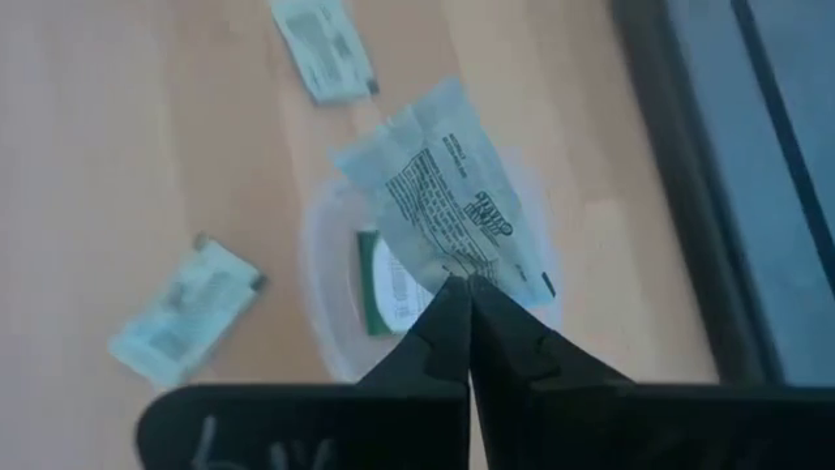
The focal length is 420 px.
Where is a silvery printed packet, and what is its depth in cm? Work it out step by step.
Location: (315, 24)
Endpoints: (294, 60), (356, 31)
Size in pixels = sqrt((356 - 294)**2 + (60 - 31)**2) = 68 px
True size ~ 3.3 cm
Depth = focal length * true size / size in pixels = 420 * 3.3 / 68 = 20.4 cm
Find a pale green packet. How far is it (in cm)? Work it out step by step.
Location: (163, 344)
Endpoints: (137, 372), (239, 259)
Size in pixels = sqrt((239 - 137)**2 + (372 - 259)**2) = 152 px
True size ~ 6.0 cm
Depth = focal length * true size / size in pixels = 420 * 6.0 / 152 = 16.6 cm
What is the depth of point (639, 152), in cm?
22.7
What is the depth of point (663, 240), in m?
0.22
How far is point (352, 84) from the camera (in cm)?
20.1
